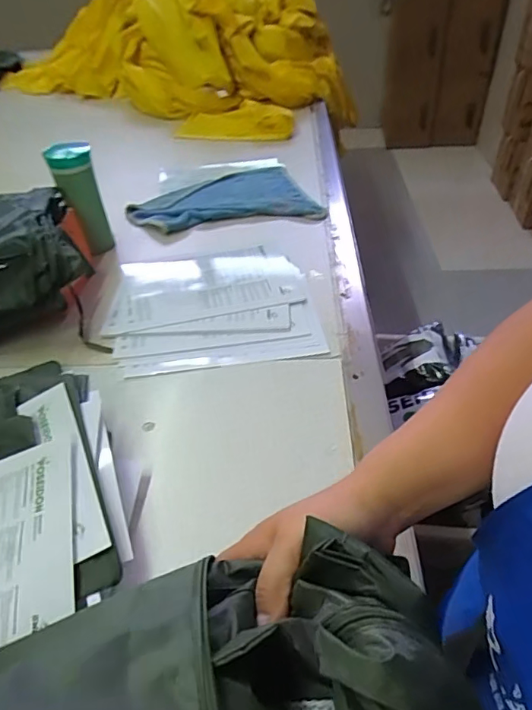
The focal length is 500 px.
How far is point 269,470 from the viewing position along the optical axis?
22.35 inches

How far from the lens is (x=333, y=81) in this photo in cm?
215.6

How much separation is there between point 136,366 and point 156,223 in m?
0.398

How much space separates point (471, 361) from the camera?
1.143 feet

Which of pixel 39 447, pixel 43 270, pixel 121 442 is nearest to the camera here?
pixel 39 447

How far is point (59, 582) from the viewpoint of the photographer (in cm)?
42.0

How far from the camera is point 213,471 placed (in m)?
0.569

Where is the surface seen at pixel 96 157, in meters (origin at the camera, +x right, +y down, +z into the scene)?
(-0.356, -0.413, 1.044)

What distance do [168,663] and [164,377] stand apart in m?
0.484

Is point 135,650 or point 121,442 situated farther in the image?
point 121,442

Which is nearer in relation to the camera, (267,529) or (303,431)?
(267,529)

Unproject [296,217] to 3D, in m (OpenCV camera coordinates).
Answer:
(0.063, -0.290, 1.047)

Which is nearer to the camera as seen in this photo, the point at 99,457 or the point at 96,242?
the point at 99,457

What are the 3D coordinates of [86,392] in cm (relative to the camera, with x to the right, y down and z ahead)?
(-20.7, 4.3, 57.3)

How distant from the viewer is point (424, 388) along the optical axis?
114.0cm

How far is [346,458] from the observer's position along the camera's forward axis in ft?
1.877

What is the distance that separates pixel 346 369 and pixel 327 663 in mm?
491

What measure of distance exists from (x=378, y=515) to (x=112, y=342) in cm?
53.8

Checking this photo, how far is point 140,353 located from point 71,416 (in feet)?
0.653

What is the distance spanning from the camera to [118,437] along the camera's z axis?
0.593 meters

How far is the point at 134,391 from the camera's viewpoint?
2.149 feet

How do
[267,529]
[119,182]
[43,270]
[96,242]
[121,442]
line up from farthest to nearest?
1. [119,182]
2. [96,242]
3. [43,270]
4. [121,442]
5. [267,529]

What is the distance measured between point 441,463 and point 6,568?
14.77 inches
